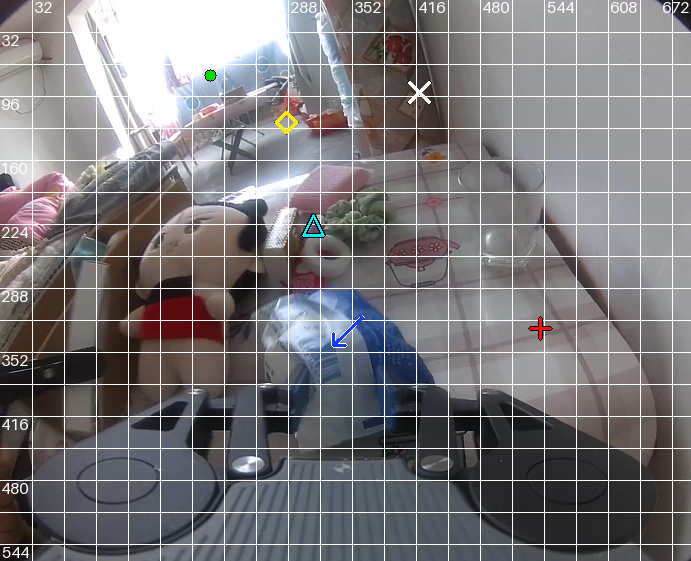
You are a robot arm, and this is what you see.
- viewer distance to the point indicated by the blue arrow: 4.8 in
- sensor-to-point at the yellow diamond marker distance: 108.9 in
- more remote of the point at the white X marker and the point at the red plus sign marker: The point at the white X marker
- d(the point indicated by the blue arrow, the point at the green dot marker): 162.7 in
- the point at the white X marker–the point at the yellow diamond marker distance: 101.0 in
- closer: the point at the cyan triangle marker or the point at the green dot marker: The point at the cyan triangle marker
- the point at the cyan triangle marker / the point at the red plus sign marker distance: 9.8 in
